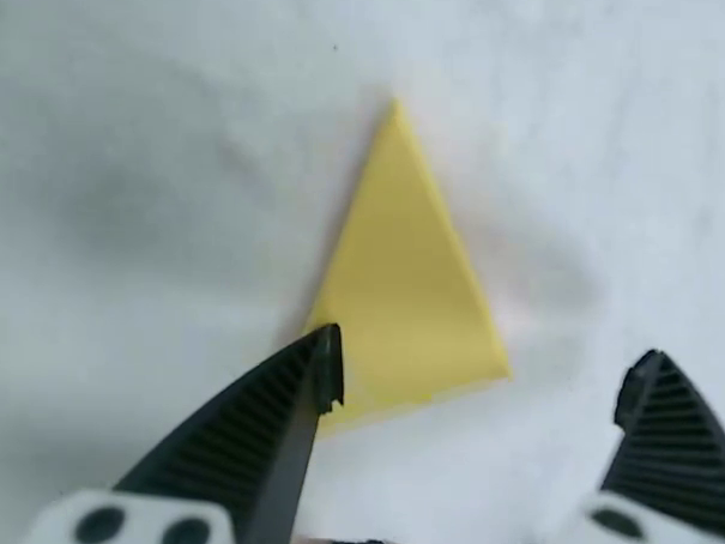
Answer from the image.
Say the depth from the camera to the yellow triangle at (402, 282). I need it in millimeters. 124 mm
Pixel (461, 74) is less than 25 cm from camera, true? yes
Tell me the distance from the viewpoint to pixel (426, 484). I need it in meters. 0.171 m
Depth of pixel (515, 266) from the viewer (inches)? 5.0 in
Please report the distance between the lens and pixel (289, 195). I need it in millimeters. 120 mm
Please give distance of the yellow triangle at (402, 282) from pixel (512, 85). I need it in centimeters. 4.7 cm
